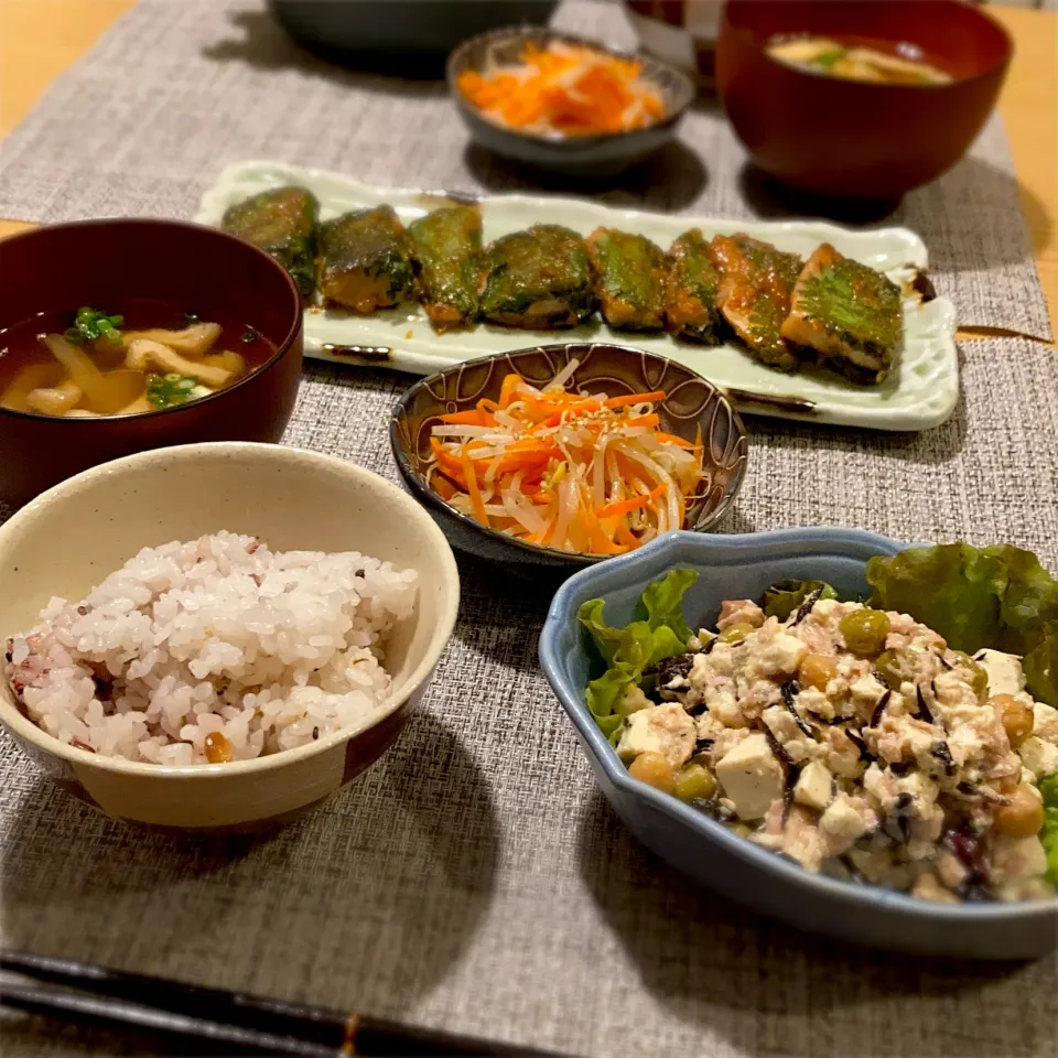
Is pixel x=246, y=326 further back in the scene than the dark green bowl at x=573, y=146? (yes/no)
No.
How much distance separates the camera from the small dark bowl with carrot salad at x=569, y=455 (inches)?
Roughly 20 inches from the viewpoint.
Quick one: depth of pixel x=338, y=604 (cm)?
Approximately 41 centimeters.
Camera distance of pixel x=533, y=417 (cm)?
I'd say 51 centimeters.
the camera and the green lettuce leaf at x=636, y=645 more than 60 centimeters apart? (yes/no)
No.
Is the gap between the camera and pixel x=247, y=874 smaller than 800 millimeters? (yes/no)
Yes.
